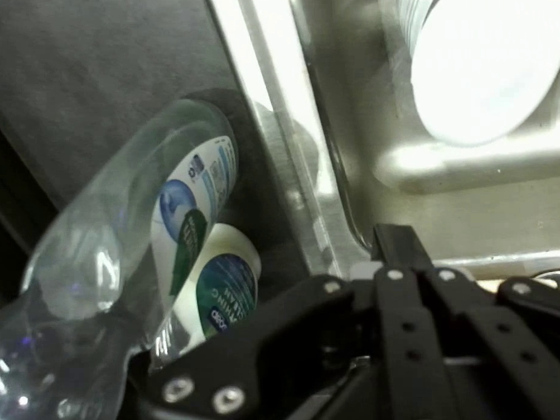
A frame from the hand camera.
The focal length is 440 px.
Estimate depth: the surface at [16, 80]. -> 29.9cm
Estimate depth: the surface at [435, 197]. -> 38.1cm
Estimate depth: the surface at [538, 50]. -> 14.8cm
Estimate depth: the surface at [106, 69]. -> 28.1cm
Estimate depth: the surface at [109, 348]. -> 16.3cm
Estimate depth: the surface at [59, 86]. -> 29.5cm
